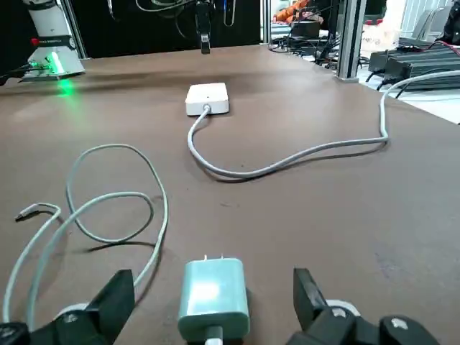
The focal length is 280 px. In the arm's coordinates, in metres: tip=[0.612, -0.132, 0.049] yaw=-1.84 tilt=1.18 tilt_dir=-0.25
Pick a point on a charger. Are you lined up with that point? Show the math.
Charger: pixel (215, 299)
Where the gripper would land, going straight down: (219, 297)
Error right in the image ≈ -0.002 m
Error up in the image ≈ -0.001 m
Image right, in the arm's axes = (cos(yaw), sin(yaw)) = (cos(-1.84), sin(-1.84)) = (-0.266, -0.964)
Image up, in the arm's axes = (-sin(yaw), cos(yaw)) = (0.964, -0.266)
Move = error right × image right + error up × image up = -0.002 × (-0.266, -0.964) + (-0.001) × (0.964, -0.266) = (0.000, 0.002) m
New position = tip + move = (0.612, -0.132) + (0.000, 0.002) = (0.612, -0.130) m
Distance to move = √(0.000² + 0.002²) = 0.002 m
Lined up (within 0.02 m)? 0.002 < 0.02, so yes
